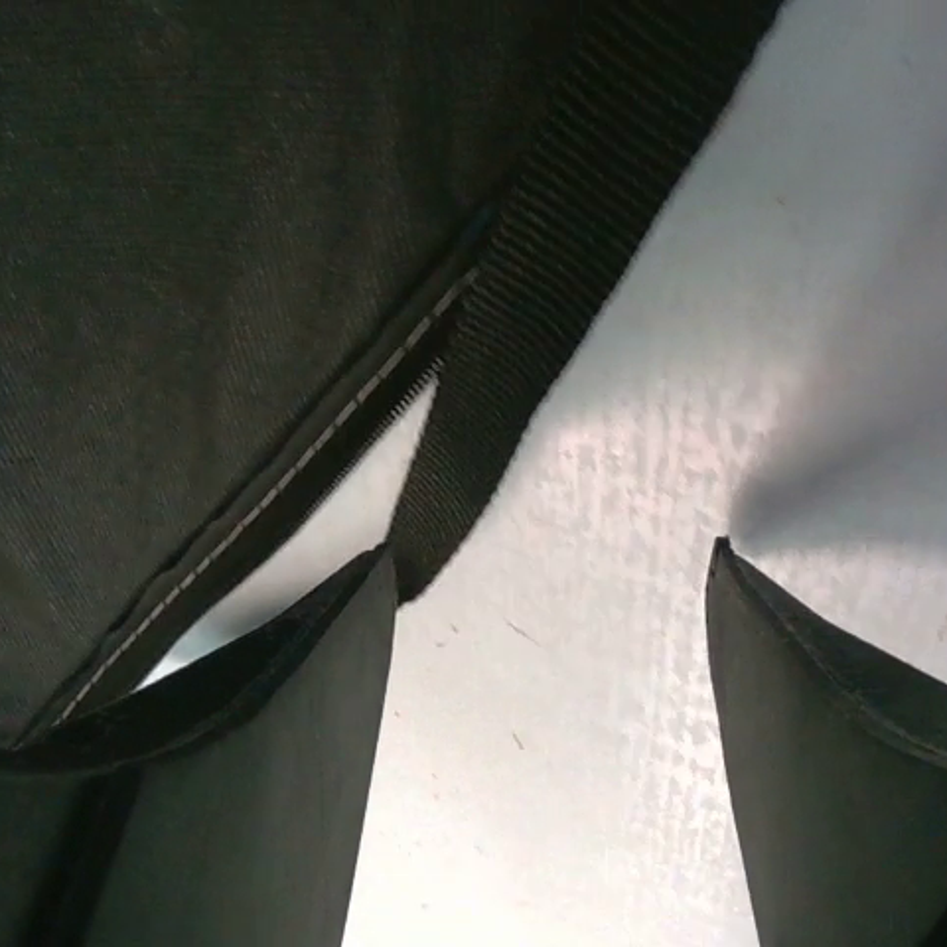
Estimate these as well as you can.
How far to the left or right of where the gripper is pointing is the black strap at pixel <663, 50>? [centimetres] Format: JSON Use signs: + is right.
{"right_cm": 1.6}
How far forward must the end effector still travel before its fingertips draw level with the black strap at pixel <663, 50>? [centimetres] Format: JSON
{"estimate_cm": 3.3}
